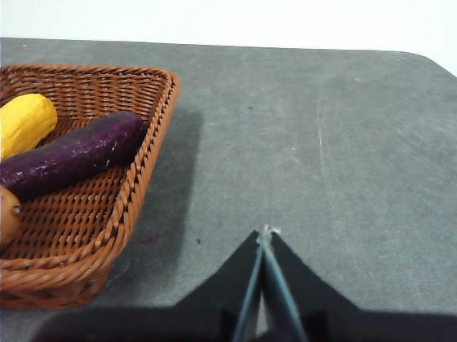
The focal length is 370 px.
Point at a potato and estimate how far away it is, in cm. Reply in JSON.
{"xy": [10, 204], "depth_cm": 22.2}
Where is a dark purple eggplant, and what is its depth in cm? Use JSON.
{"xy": [109, 140], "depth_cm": 31.0}
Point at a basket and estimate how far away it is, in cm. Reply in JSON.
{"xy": [77, 227], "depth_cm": 27.3}
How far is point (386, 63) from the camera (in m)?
0.68
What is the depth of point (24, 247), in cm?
25.4
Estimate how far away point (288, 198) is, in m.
0.33
